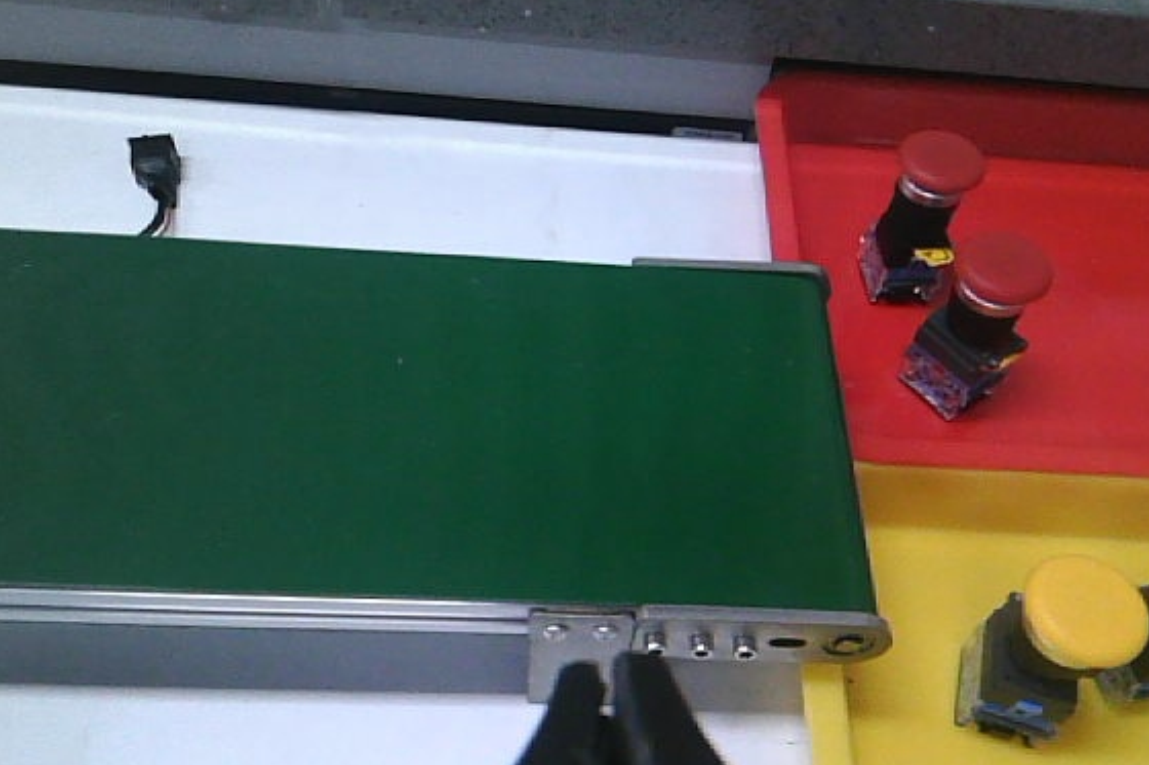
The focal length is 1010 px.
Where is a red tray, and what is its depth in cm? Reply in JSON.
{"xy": [1141, 189], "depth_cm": 55.0}
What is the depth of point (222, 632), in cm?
31.7
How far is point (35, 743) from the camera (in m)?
0.344
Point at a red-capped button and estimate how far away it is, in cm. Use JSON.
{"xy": [940, 163], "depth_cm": 43.2}
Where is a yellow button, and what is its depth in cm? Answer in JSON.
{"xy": [1088, 618], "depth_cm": 30.9}
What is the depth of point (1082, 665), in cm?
30.7
